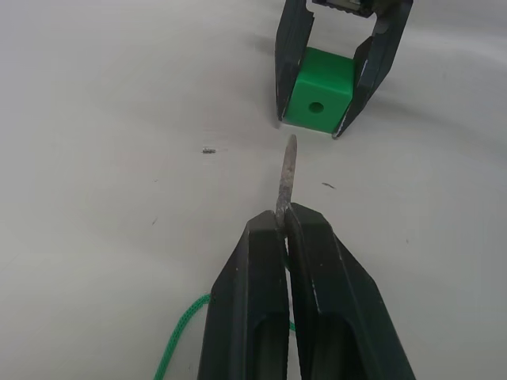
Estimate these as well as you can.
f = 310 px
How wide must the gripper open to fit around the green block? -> 29mm
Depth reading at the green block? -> 157mm
